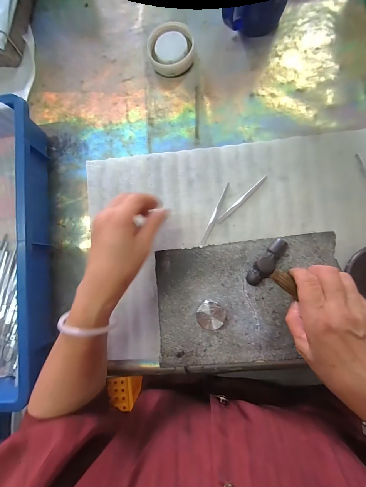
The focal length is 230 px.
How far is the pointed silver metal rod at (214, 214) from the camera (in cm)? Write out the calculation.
Edges: (229, 184), (201, 246)
Physical span ≈ 10.5 cm
Span in pixels = sqrt((229 - 201)^2 + (246 - 184)^2) = 68 px
Depth = focal length * physical span / span in pixels = 230 * 10.5 / 68 = 35.5 cm
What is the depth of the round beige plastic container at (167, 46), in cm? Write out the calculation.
Edges: (171, 21), (171, 77)
Physical span ≈ 9.2 cm
Span in pixels = 77 - 21 = 56 px
Depth = focal length * physical span / span in pixels = 230 * 9.2 / 56 = 37.8 cm
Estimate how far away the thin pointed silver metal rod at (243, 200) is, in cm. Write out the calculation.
Edges: (217, 223), (266, 177)
Physical span ≈ 10.3 cm
Span in pixels = sqrt((266 - 217)^2 + (223 - 177)^2) = 67 px
Depth = focal length * physical span / span in pixels = 230 * 10.3 / 67 = 35.4 cm
